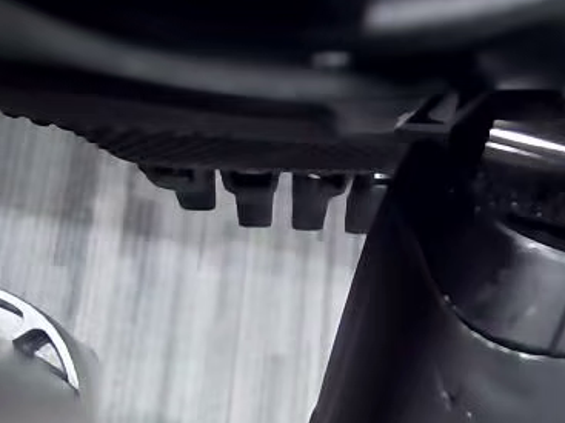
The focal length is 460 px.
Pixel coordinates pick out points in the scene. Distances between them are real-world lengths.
the spot at pixel (51,203) to the spot at pixel (311,331) dist: 404 mm
range delta the spot at pixel (93,177) minus the spot at pixel (324,388): 576 mm
straight-line distance the spot at pixel (324,388) to the spot at pixel (367,353): 18 mm
further back: the spot at pixel (311,331) or the spot at pixel (367,353): the spot at pixel (311,331)
the spot at pixel (51,203) depth value: 622 mm
viewer distance to the spot at pixel (259,400): 659 mm
depth of the spot at pixel (390,40): 46 mm
